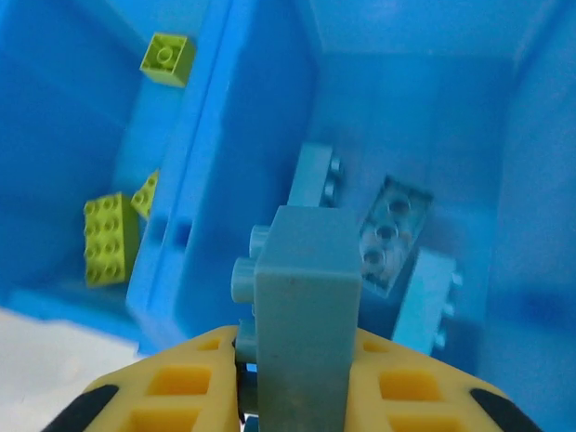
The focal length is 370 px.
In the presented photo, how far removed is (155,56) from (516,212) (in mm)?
272

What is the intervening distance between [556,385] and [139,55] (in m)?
0.334

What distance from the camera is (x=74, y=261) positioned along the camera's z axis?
0.882 ft

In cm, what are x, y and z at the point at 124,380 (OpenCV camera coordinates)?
(-2.9, 2.9, 6.5)

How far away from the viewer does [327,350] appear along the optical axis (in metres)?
0.070

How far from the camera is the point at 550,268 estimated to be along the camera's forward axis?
136mm

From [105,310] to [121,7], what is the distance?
0.214 metres

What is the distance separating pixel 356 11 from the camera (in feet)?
0.724

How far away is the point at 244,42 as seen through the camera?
6.14 inches

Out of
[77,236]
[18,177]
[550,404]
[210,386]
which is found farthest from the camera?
[77,236]

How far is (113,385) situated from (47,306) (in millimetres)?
196

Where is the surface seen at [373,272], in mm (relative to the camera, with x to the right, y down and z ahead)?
(47, 31, 201)

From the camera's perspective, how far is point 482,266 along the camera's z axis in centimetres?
20.9

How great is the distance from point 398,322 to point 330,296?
0.135 meters

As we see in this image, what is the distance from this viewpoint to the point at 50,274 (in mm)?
252

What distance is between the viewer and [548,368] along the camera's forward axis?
123 mm

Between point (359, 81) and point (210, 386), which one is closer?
point (210, 386)

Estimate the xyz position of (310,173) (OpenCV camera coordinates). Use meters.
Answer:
(0.013, -0.025, 0.217)

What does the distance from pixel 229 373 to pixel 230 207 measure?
10.3cm

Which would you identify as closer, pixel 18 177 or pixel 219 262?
pixel 219 262

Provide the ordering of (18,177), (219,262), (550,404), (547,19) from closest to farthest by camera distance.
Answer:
(550,404), (219,262), (547,19), (18,177)

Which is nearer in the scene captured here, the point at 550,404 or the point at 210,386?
the point at 210,386

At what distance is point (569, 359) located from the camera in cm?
11.2
